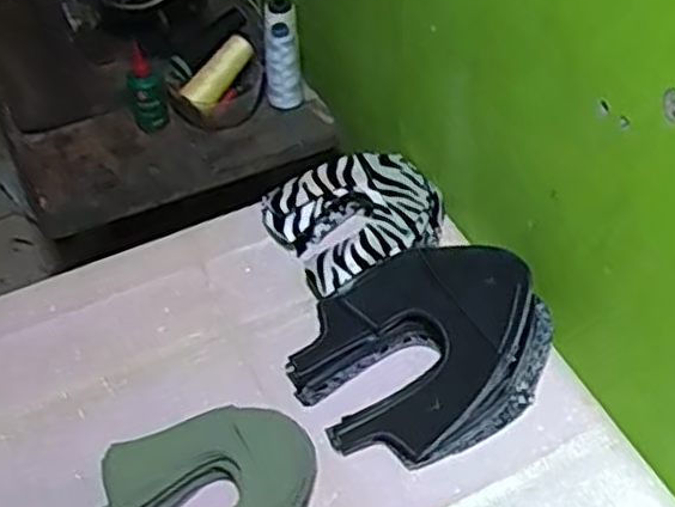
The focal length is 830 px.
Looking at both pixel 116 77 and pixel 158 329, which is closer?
pixel 158 329

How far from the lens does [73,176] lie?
1.055m

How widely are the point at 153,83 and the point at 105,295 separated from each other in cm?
31.1

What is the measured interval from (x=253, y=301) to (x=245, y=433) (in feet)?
0.652

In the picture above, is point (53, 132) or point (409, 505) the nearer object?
point (409, 505)

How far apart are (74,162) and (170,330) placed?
30.9cm

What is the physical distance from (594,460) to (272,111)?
624 millimetres

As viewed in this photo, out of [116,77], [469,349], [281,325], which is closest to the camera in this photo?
[469,349]

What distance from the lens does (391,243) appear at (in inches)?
35.26

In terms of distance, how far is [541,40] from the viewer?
697 mm

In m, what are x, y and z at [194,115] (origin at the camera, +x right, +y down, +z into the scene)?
(-0.189, -0.183, 1.112)

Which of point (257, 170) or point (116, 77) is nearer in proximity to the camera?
point (257, 170)

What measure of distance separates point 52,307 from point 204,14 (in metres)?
0.556

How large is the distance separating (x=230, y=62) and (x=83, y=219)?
10.73 inches

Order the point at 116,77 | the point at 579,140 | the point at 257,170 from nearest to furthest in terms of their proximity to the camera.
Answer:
1. the point at 579,140
2. the point at 257,170
3. the point at 116,77

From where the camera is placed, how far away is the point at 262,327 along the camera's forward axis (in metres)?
0.887

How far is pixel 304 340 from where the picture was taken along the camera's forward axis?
2.761ft

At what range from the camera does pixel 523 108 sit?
772 mm

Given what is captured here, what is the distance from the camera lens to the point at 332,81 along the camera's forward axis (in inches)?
55.62

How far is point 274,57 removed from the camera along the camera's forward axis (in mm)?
1075

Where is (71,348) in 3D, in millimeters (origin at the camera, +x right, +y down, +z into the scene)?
(-275, 99, 869)

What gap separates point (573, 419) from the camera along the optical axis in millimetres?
799

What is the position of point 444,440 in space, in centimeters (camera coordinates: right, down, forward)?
(9.9, 17.3, 75.6)
